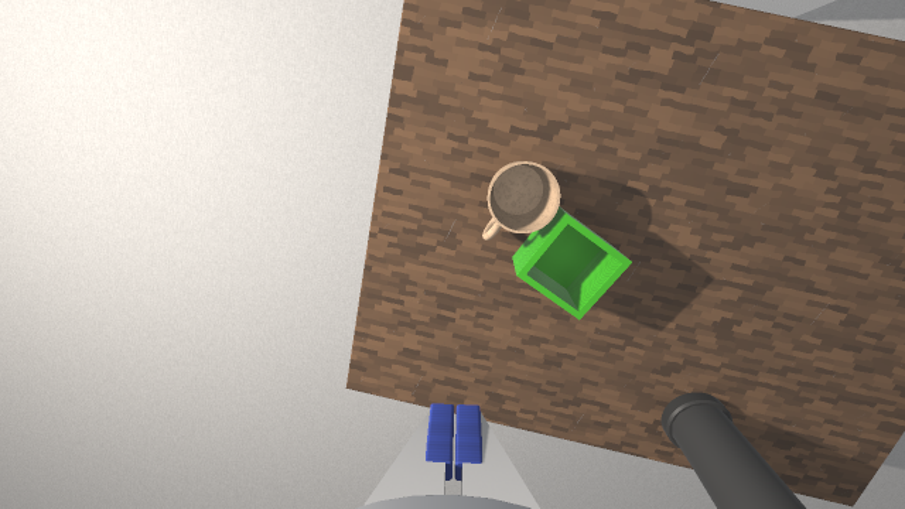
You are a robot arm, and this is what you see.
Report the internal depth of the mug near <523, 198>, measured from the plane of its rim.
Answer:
2.9 inches.
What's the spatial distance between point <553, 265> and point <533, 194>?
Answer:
3.9 inches.
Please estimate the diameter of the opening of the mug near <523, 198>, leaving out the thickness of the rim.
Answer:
2.9 inches.
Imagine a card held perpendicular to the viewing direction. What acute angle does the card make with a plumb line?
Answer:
73°.
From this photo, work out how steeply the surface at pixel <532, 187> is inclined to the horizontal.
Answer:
0°.
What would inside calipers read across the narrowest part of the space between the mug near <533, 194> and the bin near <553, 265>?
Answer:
0.4 inches.
